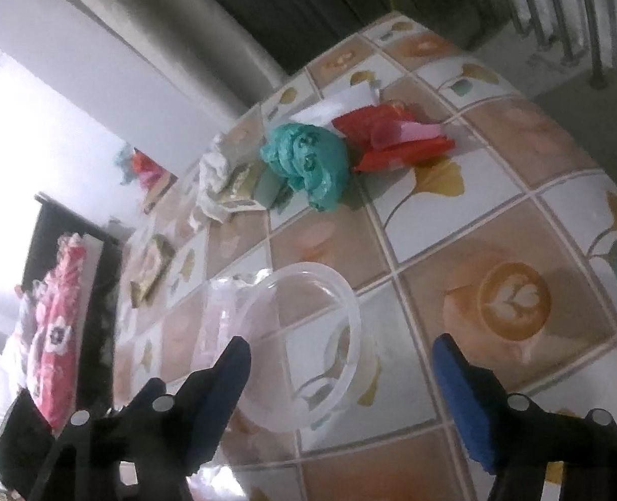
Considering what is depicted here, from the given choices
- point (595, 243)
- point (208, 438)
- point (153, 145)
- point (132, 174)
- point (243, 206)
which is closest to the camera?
point (208, 438)

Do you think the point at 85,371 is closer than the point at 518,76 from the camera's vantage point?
No

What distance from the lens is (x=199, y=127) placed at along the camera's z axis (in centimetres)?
89.1

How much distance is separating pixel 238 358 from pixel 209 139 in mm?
970

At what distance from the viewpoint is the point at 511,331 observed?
0.426ft

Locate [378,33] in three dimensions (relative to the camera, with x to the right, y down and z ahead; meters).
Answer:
(0.091, -0.314, 0.359)

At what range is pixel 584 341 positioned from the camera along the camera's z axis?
0.330ft

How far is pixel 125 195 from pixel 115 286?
0.71 m

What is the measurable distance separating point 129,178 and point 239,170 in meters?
1.25

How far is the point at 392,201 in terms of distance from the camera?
219 millimetres

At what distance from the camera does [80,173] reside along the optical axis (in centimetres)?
149.9

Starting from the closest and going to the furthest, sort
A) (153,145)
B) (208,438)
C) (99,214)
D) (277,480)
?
(208,438), (277,480), (153,145), (99,214)

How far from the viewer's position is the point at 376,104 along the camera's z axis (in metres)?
0.28

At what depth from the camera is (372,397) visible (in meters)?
0.16

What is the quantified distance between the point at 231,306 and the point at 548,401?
0.857ft

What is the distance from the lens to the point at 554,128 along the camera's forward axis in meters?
0.16

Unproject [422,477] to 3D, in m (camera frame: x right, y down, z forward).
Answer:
(0.057, 0.119, 0.123)

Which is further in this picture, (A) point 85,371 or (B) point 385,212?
(A) point 85,371

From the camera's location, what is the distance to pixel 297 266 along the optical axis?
0.783 ft

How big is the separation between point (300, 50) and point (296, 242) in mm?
753

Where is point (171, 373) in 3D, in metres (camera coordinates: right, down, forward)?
(-0.159, 0.137, 0.311)

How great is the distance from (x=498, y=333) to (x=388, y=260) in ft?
0.28

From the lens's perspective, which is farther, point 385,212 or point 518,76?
point 518,76
